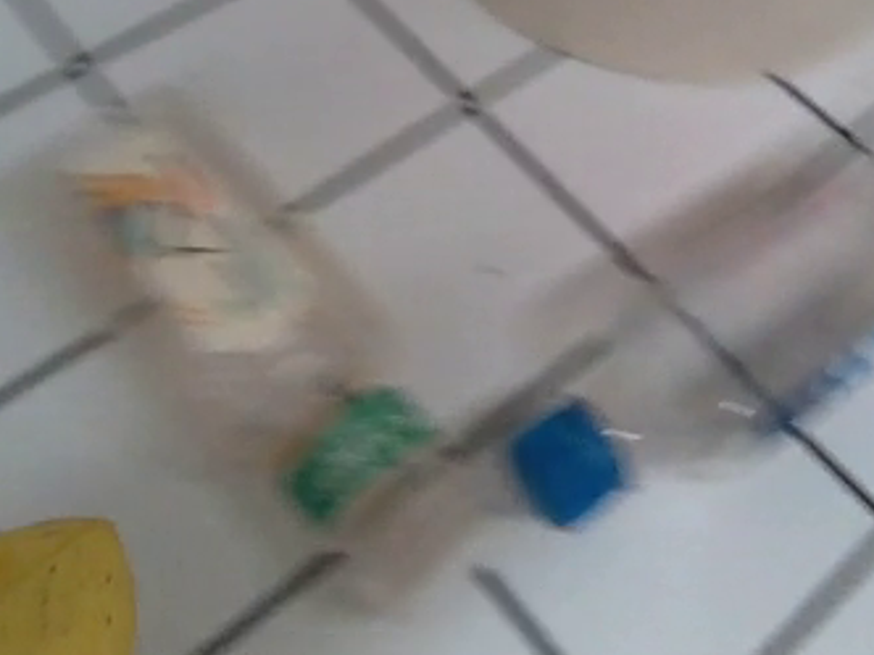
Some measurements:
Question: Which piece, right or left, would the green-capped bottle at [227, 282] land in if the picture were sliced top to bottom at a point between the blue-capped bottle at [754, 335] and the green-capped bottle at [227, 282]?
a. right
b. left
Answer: b.

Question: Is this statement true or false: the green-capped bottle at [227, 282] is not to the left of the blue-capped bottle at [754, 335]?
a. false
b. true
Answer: a.

